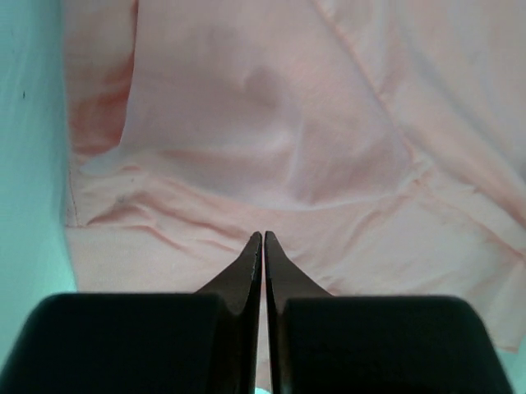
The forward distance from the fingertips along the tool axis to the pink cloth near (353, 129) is eight centimetres.
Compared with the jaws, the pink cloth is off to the right.
